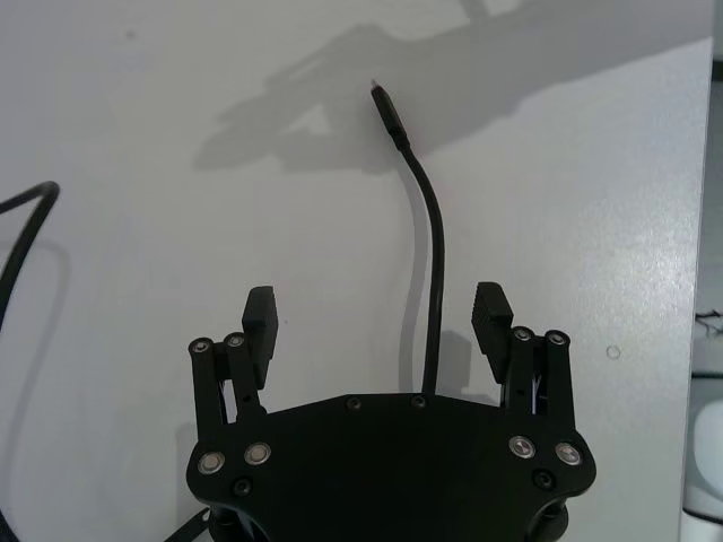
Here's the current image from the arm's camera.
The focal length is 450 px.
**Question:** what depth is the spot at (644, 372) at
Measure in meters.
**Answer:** 0.183 meters

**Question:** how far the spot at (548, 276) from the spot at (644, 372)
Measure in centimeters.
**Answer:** 5.5 centimeters

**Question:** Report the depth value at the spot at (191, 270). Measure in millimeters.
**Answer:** 256 millimeters

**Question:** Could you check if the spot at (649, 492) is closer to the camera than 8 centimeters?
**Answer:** nope

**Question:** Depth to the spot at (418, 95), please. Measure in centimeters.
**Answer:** 25.9 centimeters

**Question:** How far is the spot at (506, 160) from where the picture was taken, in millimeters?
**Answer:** 232 millimeters

